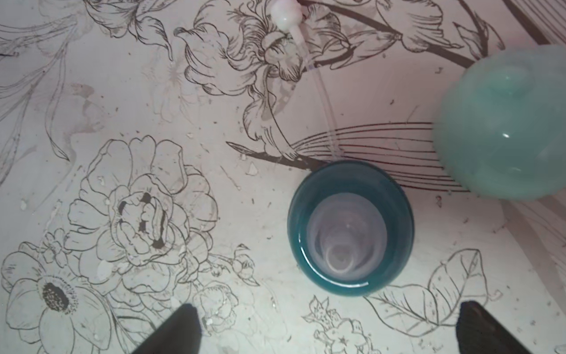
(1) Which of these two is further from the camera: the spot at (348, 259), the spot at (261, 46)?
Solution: Farther: the spot at (261, 46)
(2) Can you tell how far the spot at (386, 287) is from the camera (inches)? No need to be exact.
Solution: 7 inches from the camera.
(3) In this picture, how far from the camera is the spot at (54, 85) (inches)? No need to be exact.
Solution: I'd estimate 9 inches.
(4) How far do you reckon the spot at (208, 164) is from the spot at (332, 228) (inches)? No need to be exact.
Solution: Best guess: 4 inches.
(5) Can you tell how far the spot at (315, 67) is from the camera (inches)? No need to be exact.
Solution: About 7 inches from the camera.
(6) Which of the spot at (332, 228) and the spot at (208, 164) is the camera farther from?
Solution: The spot at (208, 164) sits farther back.
